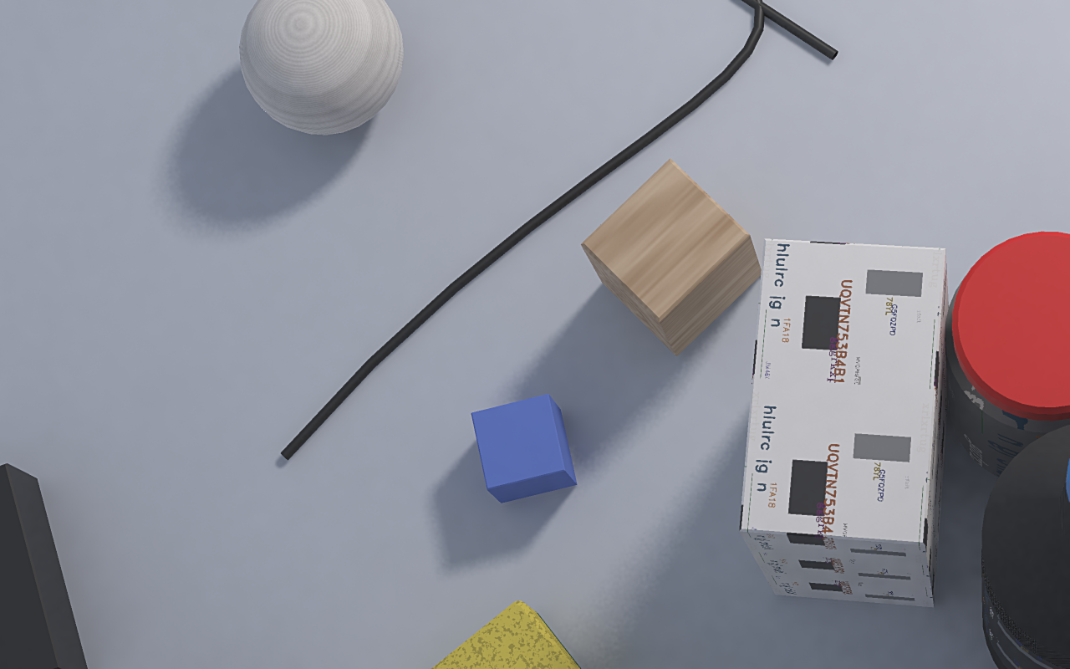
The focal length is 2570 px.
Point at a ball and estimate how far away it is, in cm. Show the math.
Pixel: (321, 61)
Endpoints: (241, 67), (401, 67)
Size in pixels = 401 - 241 = 160 px
True size: about 6.4 cm
Distance = focal length * true size / size in pixels = 2570 * 6.4 / 160 = 102.8 cm
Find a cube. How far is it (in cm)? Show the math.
Pixel: (523, 448)
Endpoints: (513, 402), (534, 494)
Size in pixels = sqrt((534 - 513)^2 + (494 - 402)^2) = 94 px
True size: about 3.8 cm
Distance = focal length * true size / size in pixels = 2570 * 3.8 / 94 = 103.9 cm
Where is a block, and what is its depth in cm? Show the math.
Pixel: (673, 257)
Endpoints: (624, 304), (722, 209)
Size in pixels = sqrt((722 - 624)^2 + (304 - 209)^2) = 136 px
True size: about 5.5 cm
Distance = focal length * true size / size in pixels = 2570 * 5.5 / 136 = 103.9 cm
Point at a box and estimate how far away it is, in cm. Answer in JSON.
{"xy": [848, 421], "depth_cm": 85.1}
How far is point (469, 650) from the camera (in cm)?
97.9
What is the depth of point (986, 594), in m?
0.846
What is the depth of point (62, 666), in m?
1.005
